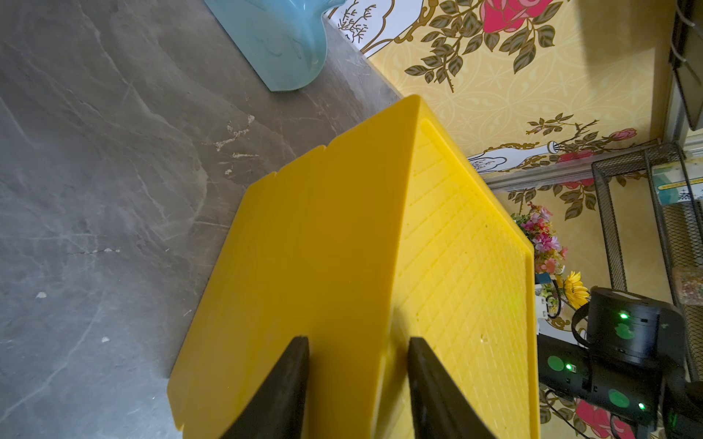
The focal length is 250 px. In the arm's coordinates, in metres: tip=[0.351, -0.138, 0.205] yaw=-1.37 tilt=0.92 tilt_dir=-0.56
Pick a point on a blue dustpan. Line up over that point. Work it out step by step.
Blue dustpan: pixel (274, 29)
Where the gripper would land: (353, 352)
Gap right in the image ~ 0.046 m, ignoring height (the point only appears left of the landing spot because of the viewpoint)
Gap up in the image ~ 0.300 m
Image right, in the arm's axes = (cos(yaw), sin(yaw)) = (cos(-1.37), sin(-1.37)) = (0.199, -0.980)
Image up, in the arm's axes = (-sin(yaw), cos(yaw)) = (0.980, 0.199)
Move = gap right * image right + gap up * image up = 0.046 * (0.199, -0.980) + 0.300 * (0.980, 0.199) = (0.303, 0.015) m
New position = tip + move = (0.351, -0.138) + (0.303, 0.015) = (0.654, -0.123) m
Length of the move = sqrt(0.303**2 + 0.015**2) = 0.303 m
Lined up to begin with (within 0.02 m)? 0.303 >= 0.02, so no
